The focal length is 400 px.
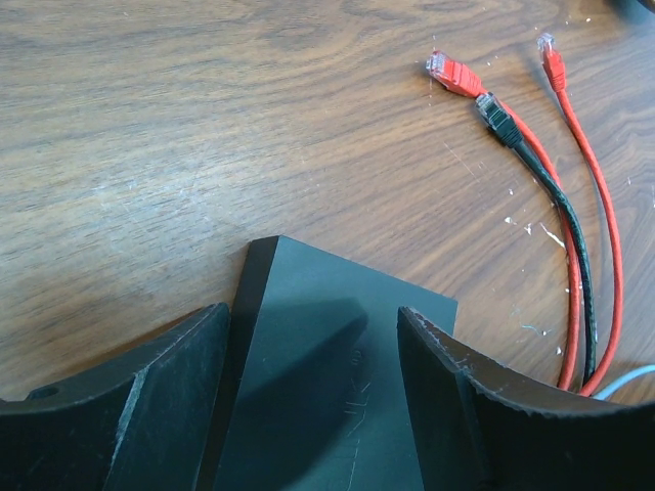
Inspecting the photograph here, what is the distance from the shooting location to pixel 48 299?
0.122 meters

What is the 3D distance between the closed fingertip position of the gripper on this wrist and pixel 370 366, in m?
0.032

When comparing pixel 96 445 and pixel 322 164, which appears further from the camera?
pixel 322 164

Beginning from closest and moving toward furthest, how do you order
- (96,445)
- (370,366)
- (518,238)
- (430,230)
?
(96,445), (370,366), (430,230), (518,238)

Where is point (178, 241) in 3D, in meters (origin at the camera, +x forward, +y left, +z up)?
(0.145, 0.057, 0.002)

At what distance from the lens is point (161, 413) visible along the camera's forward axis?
9.0cm

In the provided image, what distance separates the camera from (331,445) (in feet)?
0.470

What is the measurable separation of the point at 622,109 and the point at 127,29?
43.2 centimetres

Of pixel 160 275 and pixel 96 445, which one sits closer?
pixel 96 445

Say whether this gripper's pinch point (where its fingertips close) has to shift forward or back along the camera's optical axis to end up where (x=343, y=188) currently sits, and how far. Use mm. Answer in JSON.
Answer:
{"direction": "forward", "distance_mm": 40}

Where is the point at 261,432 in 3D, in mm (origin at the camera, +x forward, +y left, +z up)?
(128, 23, -59)

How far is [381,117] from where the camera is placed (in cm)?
20.5

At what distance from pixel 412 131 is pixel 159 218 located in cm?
14.0

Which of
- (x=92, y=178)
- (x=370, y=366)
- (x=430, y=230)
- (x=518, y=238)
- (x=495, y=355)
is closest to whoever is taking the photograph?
(x=92, y=178)

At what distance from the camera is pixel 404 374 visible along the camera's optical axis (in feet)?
0.443

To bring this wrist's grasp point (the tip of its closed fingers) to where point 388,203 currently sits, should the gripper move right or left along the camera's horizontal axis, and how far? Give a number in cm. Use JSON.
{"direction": "right", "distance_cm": 3.6}

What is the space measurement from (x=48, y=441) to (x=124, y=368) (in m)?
0.034

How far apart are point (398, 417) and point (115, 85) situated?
0.163 meters

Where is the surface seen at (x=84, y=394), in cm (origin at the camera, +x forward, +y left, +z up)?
(7.1, 4.5, -2.6)

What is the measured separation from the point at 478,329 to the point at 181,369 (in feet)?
0.610

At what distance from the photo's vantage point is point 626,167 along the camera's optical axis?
37.8cm

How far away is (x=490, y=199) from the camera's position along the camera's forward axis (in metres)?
0.252

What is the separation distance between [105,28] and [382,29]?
0.438ft

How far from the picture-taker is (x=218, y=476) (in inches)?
4.71

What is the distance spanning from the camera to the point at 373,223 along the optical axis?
0.197 metres

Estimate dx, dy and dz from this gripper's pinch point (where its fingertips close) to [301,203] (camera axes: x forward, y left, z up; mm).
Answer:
(27, 6, 44)

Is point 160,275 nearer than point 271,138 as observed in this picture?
Yes
